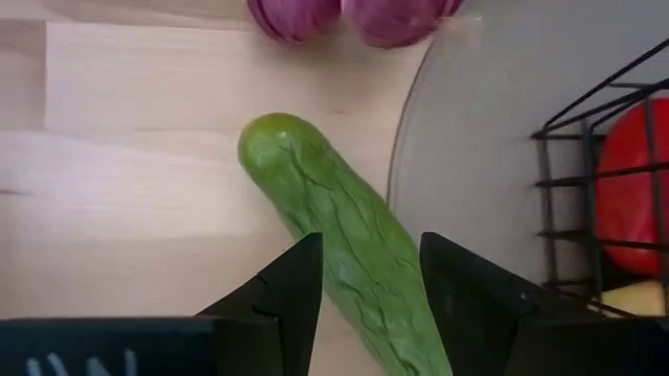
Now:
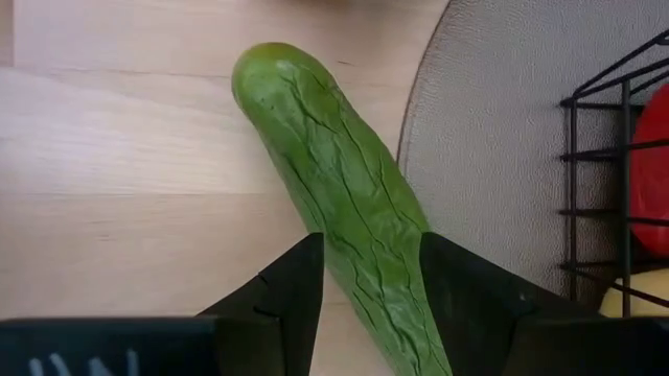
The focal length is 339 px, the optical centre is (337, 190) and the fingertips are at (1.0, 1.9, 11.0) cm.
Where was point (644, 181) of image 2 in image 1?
[611, 204]
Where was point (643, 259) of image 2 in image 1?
[616, 276]
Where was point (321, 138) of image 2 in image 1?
[319, 196]
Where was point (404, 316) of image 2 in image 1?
[408, 349]
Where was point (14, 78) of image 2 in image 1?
[43, 140]
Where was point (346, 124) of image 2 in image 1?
[341, 181]
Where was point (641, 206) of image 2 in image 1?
[609, 227]
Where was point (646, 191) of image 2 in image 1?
[613, 213]
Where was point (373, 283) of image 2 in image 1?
[377, 320]
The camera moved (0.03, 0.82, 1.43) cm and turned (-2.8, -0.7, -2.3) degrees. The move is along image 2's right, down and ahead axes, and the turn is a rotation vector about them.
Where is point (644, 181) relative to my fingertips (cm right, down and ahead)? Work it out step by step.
Same point in image 1: (611, 204)
Lens distortion: small
With the camera's turn undone = (611, 204) rotated by (2.8, 0.7, 2.3) degrees = (617, 199)
Shift in x = 617 - 644 = -27 px
Pixels from centre = 617 - 337 = 280 px
Depth = (focal length * move right - pixels from centre * move ahead) / shift = (339 * 0.03 - 280 * 1.43) / (-27) = (10.17 - 400.4) / (-27) = -390.23 / (-27) = 14.5 cm
Right of the camera ~ 13.3 cm
Down from the camera ~ -0.4 cm
Offset = (right, down, depth) - fingertips = (13.3, -0.4, 14.5) - (1.0, 1.9, 11.0) = (12.3, -2.3, 3.5) cm
If I closed now, would that point be between the fingertips? no
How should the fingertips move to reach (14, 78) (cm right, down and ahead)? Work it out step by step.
Same point in image 1: (43, 140)
Lens distortion: small
With the camera's turn undone = (43, 140) rotated by (2.8, 0.7, 2.3) degrees = (50, 112)
Shift in x = 50 - 14 = 36 px
Pixels from centre = 50 - 337 = -287 px
Depth = (focal length * move right - pixels from centre * move ahead) / shift = (339 * 0.03 - (-287) * 1.43) / 36 = (10.17 - (-410.41)) / 36 = 420.58 / 36 = 11.7 cm
Right of the camera ~ -11.3 cm
Down from the camera ~ -3.9 cm
Offset = (right, down, depth) - fingertips = (-11.3, -3.9, 11.7) - (1.0, 1.9, 11.0) = (-12.3, -5.8, 0.7) cm
If I closed now, would that point be between the fingertips? no
